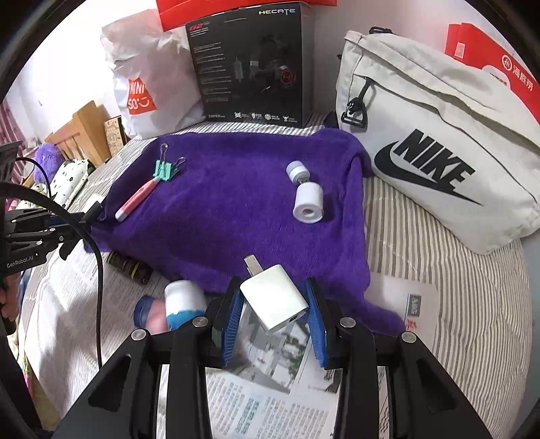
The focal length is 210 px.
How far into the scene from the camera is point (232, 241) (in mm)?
206

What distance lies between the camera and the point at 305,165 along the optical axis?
260 mm

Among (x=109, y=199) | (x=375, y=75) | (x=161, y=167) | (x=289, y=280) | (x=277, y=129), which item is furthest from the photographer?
(x=277, y=129)

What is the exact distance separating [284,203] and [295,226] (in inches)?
1.33

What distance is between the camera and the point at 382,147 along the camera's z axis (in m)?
0.210

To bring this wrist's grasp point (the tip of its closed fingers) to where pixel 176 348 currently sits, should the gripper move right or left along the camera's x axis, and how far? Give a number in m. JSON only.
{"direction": "left", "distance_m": 0.036}

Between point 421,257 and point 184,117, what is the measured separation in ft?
1.556

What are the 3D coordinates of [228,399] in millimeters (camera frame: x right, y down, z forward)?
(-37, 136, 122)

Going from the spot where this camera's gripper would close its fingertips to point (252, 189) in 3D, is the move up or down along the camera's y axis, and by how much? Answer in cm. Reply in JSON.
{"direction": "up", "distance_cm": 8.5}

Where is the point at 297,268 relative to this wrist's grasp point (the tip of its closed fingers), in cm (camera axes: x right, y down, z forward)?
(1.9, -0.2, 5.5)

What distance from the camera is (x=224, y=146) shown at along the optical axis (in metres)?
0.284

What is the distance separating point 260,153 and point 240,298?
0.733 ft

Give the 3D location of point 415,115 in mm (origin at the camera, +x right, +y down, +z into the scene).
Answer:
(152, -123, 160)

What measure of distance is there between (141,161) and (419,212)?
415mm

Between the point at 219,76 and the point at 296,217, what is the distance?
0.303 meters

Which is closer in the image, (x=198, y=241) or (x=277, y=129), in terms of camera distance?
(x=198, y=241)

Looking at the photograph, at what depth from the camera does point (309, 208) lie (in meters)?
0.197

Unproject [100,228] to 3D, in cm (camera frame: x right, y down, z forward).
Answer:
(-23.6, -0.2, 20.8)

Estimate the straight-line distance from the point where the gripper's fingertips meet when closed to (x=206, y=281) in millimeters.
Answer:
59

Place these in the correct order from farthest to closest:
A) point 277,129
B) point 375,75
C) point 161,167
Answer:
point 277,129, point 161,167, point 375,75

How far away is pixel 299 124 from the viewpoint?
33.7 cm

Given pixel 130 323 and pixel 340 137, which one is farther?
pixel 340 137

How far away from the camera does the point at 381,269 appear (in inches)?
7.10

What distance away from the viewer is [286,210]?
224 millimetres

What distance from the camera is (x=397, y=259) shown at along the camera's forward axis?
7.28 inches

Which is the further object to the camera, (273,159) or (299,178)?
(273,159)

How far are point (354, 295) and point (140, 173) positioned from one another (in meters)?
0.334
